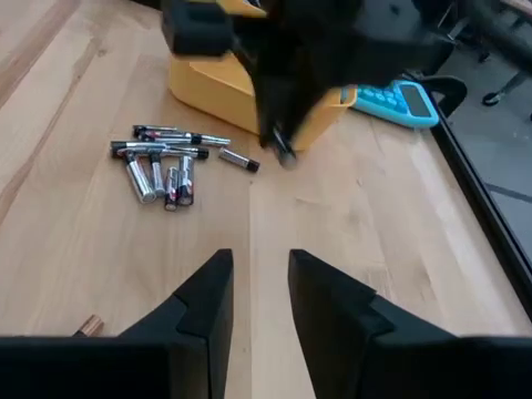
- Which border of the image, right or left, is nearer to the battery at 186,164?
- left
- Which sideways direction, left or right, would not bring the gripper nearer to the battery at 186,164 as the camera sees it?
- right
